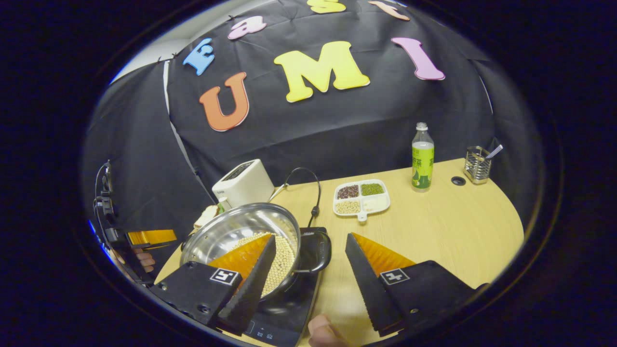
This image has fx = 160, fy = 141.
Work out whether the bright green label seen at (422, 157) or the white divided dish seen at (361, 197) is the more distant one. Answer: white divided dish
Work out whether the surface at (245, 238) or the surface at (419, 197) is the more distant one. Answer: surface at (419, 197)
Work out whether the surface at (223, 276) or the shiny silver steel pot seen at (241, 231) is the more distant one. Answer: shiny silver steel pot seen at (241, 231)
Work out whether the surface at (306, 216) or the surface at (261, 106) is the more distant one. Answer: surface at (261, 106)
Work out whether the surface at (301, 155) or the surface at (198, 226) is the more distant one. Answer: surface at (301, 155)
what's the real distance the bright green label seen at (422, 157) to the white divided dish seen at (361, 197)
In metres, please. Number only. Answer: 0.216
